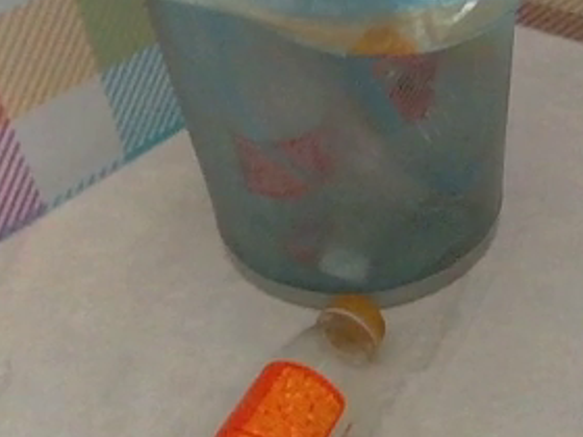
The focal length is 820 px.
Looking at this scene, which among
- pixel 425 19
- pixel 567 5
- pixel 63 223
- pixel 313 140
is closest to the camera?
pixel 425 19

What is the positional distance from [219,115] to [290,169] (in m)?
0.05

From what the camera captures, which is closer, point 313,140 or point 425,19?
point 425,19

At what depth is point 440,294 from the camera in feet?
1.83

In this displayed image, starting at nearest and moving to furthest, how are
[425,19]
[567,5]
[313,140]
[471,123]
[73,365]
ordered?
[425,19], [313,140], [471,123], [73,365], [567,5]

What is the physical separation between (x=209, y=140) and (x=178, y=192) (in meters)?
0.19

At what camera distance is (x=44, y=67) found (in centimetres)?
66.1

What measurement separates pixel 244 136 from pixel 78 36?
272mm

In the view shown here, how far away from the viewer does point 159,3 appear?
17.42 inches

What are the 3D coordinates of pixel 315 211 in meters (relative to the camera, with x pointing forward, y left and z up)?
(0.501, -0.014, 0.006)

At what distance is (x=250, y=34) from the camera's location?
1.341 ft

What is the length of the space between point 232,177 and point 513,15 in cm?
19.6

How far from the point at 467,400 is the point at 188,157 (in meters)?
0.34

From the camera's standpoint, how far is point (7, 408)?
53.9cm

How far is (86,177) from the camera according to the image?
736 millimetres

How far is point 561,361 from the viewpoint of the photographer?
506 millimetres

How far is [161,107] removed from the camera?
0.76 meters

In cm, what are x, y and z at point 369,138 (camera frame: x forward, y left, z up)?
(45.7, -4.4, 4.6)

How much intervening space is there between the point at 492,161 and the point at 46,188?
386 millimetres

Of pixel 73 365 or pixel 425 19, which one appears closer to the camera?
pixel 425 19

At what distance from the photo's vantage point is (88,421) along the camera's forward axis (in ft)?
1.72

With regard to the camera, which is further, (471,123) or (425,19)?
(471,123)

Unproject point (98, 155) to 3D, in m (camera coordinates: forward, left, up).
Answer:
(0.735, 0.174, 0.058)
